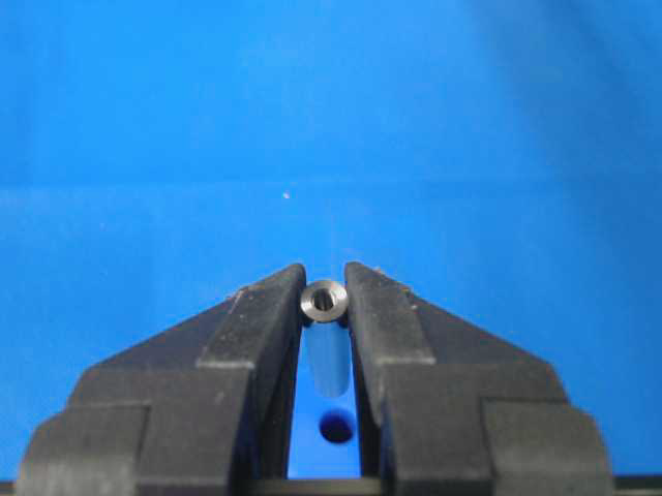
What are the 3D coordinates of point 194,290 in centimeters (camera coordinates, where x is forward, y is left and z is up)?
(31.5, 6.2, -1.6)

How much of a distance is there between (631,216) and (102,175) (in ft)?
0.92

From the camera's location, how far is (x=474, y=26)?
1.448 feet

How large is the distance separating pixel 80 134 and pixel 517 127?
0.25 metres

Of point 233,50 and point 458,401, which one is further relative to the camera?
point 233,50

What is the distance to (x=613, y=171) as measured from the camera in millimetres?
373

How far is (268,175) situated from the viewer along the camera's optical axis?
35.9cm

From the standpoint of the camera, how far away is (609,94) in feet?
1.34

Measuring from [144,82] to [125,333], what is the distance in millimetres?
169

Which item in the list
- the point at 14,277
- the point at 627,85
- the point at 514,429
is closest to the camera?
the point at 514,429

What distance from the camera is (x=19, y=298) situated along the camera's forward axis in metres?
0.31

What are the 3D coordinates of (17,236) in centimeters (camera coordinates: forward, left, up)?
(32.9, 15.2, 1.1)

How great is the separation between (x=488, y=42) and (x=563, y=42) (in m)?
0.05

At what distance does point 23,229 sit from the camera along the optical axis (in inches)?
13.03

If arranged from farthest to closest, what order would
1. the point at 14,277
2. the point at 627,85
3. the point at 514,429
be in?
the point at 627,85 > the point at 14,277 > the point at 514,429

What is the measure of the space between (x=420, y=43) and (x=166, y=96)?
0.536 feet

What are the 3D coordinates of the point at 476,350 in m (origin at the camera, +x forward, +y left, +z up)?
(0.091, -0.020, -0.013)

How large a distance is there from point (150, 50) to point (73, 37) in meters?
0.05

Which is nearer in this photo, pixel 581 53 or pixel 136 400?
pixel 136 400

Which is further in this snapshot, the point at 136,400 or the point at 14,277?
the point at 14,277

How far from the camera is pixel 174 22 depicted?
0.43 m

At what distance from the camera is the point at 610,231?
348 millimetres

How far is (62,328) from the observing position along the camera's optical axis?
301mm
